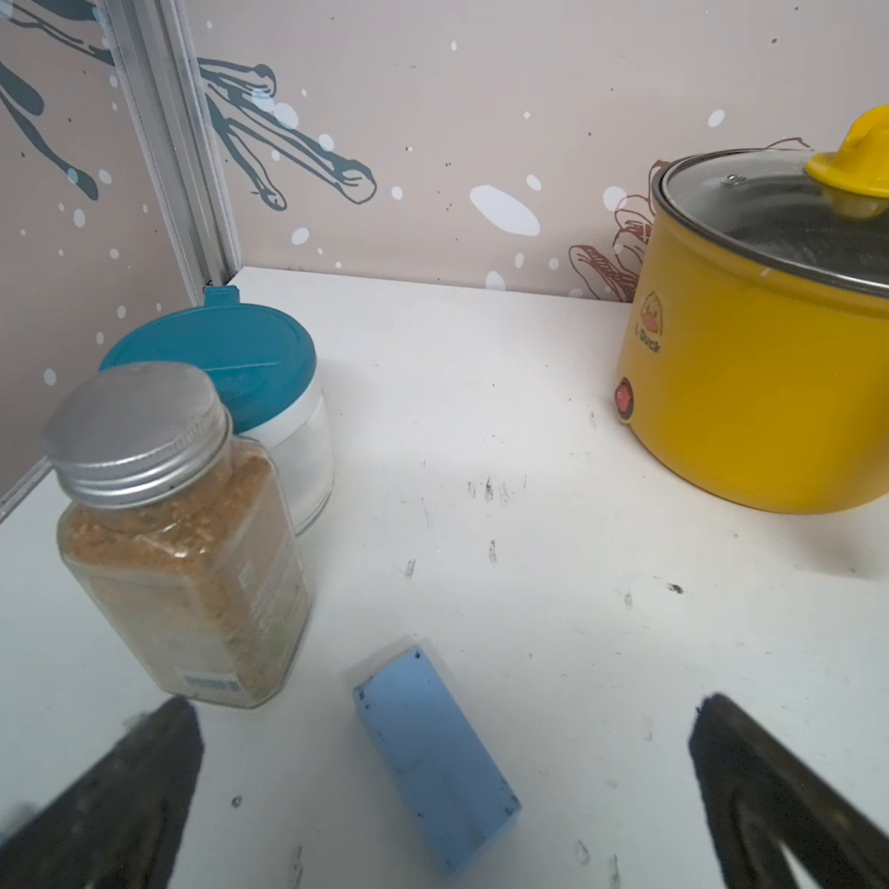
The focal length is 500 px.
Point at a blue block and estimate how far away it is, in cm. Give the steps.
Location: (459, 798)
Opposite edges: (397, 784), (476, 734)
Size in pixels = √((476 - 397)² + (784 - 734)²) = 93 px
True size ≈ 2.9 cm
Depth = focal length · true size / size in pixels = 500 · 2.9 / 93 = 15.6 cm
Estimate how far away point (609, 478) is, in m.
0.273
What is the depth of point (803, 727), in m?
0.186
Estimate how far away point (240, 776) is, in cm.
17.1
